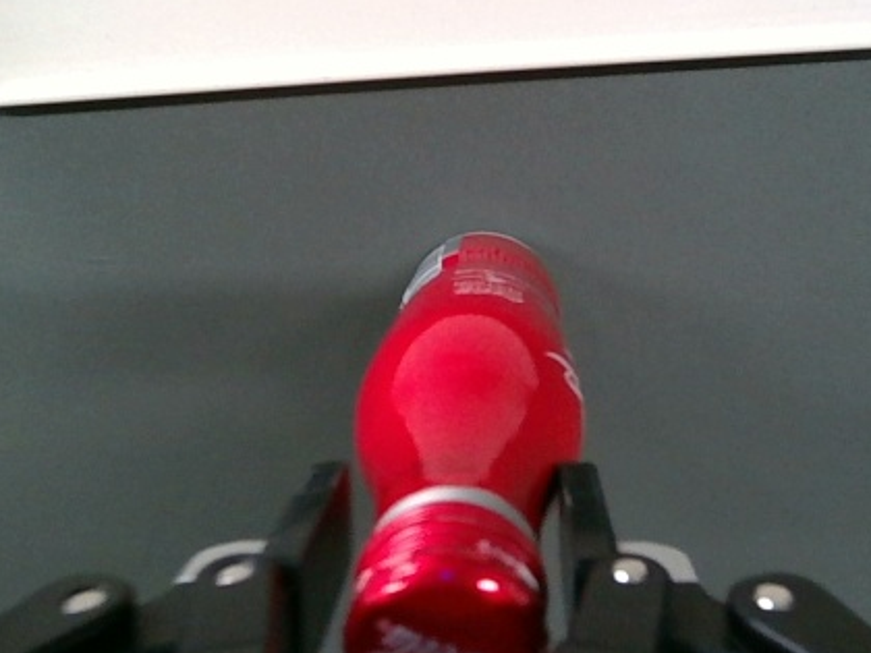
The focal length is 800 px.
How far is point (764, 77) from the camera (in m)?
0.26
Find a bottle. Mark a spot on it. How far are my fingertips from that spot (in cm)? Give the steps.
Where the fingertips would meet: at (440, 503), depth: about 15.5 cm
Bottle: at (469, 405), depth: about 14.9 cm
Ahead = object depth - fingertip depth = 14.9 - 15.5 = -0.6 cm
Right of the fingertips: about 0.6 cm
Down from the fingertips: about -2.1 cm
Straight-line distance = sqrt(ahead^2 + right^2 + down^2) = sqrt((-0.6)^2 + 0.6^2 + (-2.1)^2) = 2.3 cm
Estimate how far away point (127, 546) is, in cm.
28.8
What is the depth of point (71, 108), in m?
0.26
